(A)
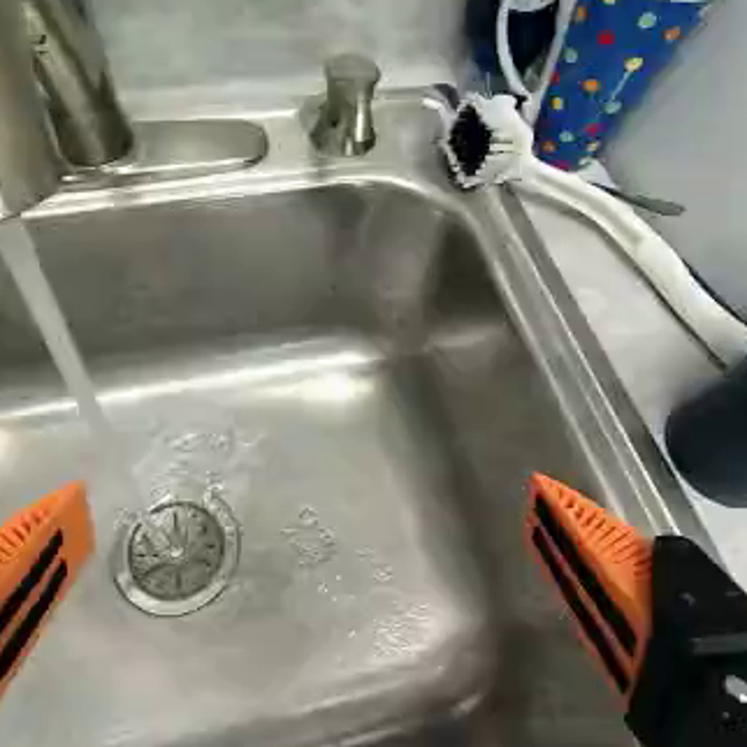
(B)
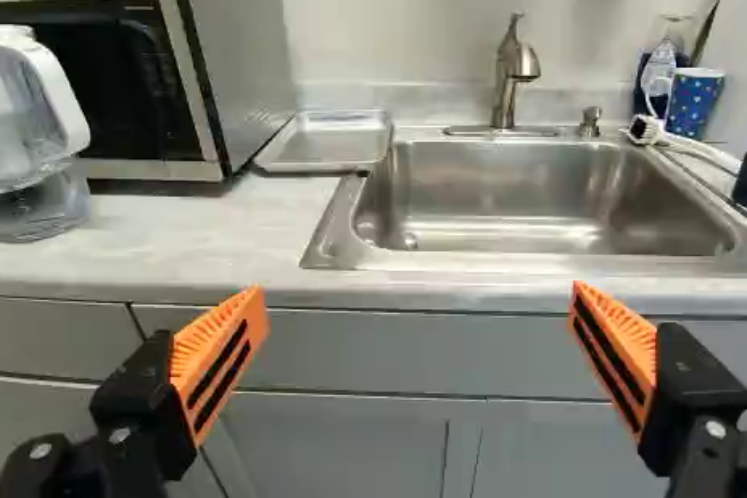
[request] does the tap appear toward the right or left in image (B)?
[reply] Right.
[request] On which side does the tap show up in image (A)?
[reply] Left.
